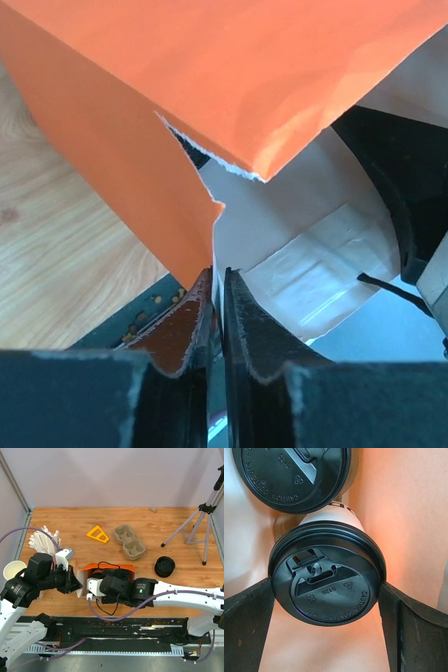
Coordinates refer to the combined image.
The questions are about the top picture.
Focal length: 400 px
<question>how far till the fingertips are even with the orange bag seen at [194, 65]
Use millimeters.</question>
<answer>29</answer>
